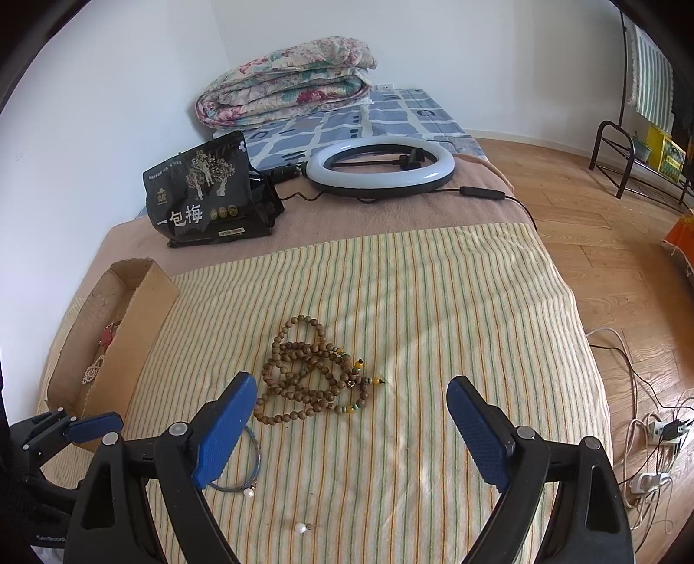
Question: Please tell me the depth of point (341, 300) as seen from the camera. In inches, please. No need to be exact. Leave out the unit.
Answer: 10

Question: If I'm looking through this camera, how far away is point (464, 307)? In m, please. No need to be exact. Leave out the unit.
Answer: 0.23

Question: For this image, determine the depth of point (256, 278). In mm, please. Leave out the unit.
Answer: 302

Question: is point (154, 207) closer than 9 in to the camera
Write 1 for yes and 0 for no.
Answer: 0

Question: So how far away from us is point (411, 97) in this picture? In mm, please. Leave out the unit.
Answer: 895

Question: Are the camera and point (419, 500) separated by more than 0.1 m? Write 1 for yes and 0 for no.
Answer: 1

